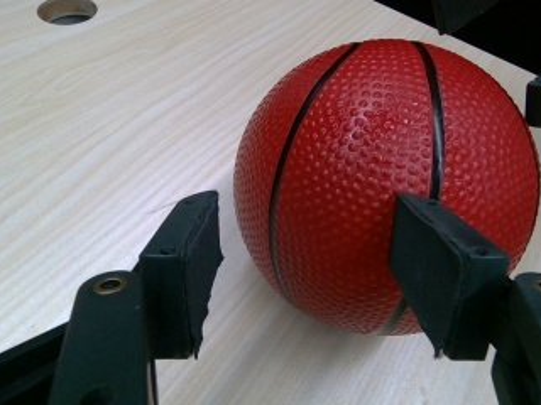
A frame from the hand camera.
[request] What is the Euclidean distance between the point at (244, 225) and the point at (159, 378)? Give it in cm. Leave out the unit.
[reply] 8.6
[request] Distance of the point at (159, 378) from the lens? Give it in cm. Leave out the unit.
[reply] 16.9
[request] is the point at (46, 54) more distant from the lens than the point at (21, 127)
[reply] yes
